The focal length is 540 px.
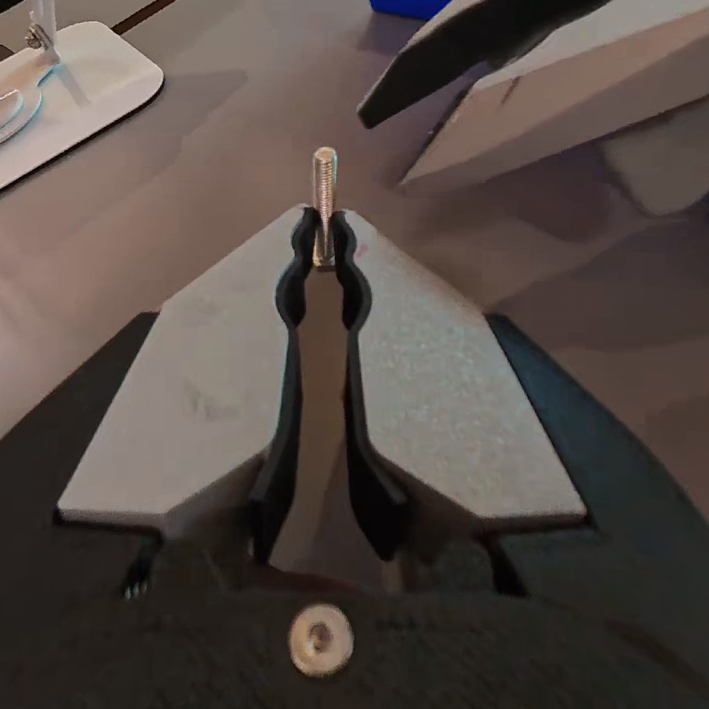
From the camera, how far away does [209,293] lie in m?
0.10

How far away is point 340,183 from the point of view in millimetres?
249

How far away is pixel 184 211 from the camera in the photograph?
260 mm

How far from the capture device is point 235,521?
0.241 ft

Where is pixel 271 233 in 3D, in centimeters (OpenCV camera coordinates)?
(-1.8, -2.8, 11.5)

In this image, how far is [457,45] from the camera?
0.13 m

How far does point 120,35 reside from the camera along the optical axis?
36.9 cm

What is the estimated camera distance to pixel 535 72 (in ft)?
0.33

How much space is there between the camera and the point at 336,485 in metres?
0.18

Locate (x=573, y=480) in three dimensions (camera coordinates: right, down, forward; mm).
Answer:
(27, 14, 74)

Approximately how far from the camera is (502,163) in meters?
0.11
